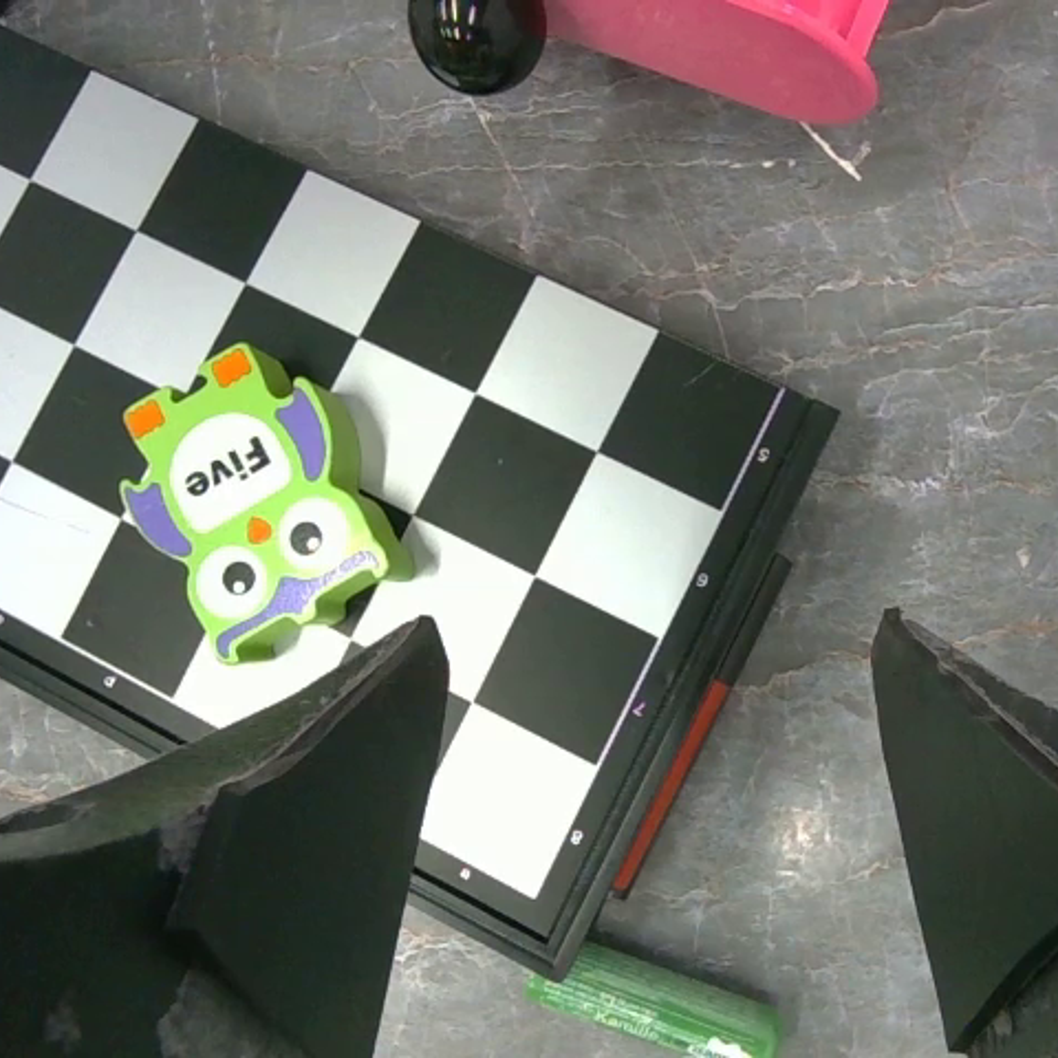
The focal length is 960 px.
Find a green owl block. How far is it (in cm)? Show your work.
Location: (247, 505)
Edges: (193, 389), (333, 621)
Size in pixels = √((333 − 193)² + (621 − 389)²) = 271 px
Physical size ≈ 6.6 cm
Depth = focal length × physical size / size in pixels = 960 × 6.6 / 271 = 23.4 cm
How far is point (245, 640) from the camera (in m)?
0.229
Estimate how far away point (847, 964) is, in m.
0.264
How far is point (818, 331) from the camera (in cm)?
28.2
